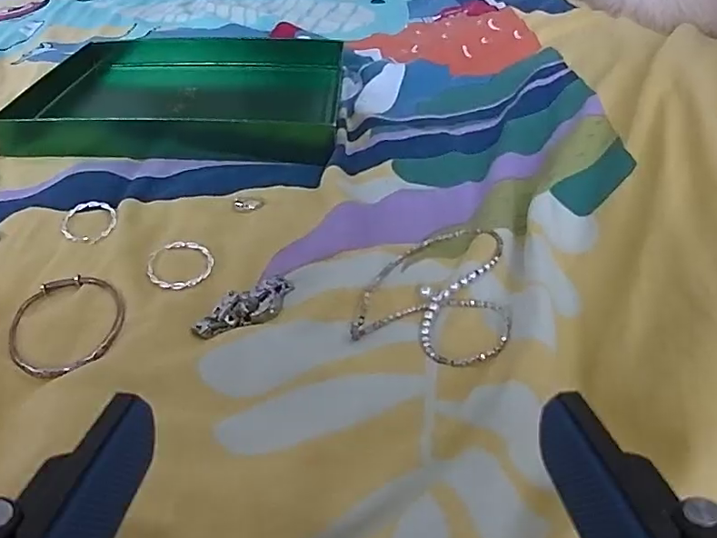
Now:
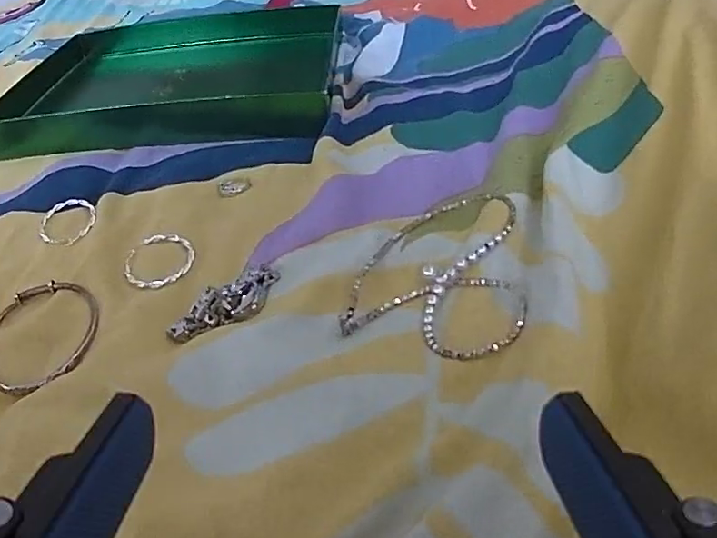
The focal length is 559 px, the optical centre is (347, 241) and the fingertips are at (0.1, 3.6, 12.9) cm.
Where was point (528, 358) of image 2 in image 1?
[512, 366]
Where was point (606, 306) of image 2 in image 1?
[577, 328]
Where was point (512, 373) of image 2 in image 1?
[498, 377]
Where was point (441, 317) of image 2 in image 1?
[436, 330]
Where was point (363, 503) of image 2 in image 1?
[377, 479]
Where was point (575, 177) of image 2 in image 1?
[555, 219]
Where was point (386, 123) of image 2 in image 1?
[387, 157]
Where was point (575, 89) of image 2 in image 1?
[559, 141]
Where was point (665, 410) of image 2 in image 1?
[627, 413]
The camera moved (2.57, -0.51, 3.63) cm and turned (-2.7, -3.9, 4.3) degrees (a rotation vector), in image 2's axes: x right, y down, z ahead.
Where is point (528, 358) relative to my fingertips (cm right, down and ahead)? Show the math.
Match in image 1: (512, 366)
Lens distortion: small
With the camera's turn undone = (512, 366) rotated by (2.7, 3.9, -4.3) degrees = (561, 327)
Disparity in x = 561 - 528 = 33 px
Pixels from centre = 561 - 347 = 214 px
Depth = (focal length · move right - pixels from centre · move ahead) / disparity = (559 · 2.57 - 214 · 3.63) / 33 = (1436.63 - 776.82) / 33 = 659.81 / 33 = 20.0 cm
Right of the camera ≈ 6.8 cm
Down from the camera ≈ 4.4 cm
From the fingertips = (right, down, depth) - fingertips = (6.8, 4.4, 20.0) - (0.1, 3.6, 12.9) = (6.7, 0.8, 7.1) cm
Would the fingertips close on that exact spot? no
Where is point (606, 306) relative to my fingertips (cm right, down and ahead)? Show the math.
Match in image 1: (577, 328)
Lens distortion: too large to triangulate
Estimated depth ≈ 20.8 cm
Right of the camera ≈ 10.5 cm
Down from the camera ≈ 2.6 cm
From the fingertips = (right, down, depth) - fingertips = (10.5, 2.6, 20.8) - (0.1, 3.6, 12.9) = (10.4, -1.0, 7.9) cm
Would the fingertips close on that exact spot? no
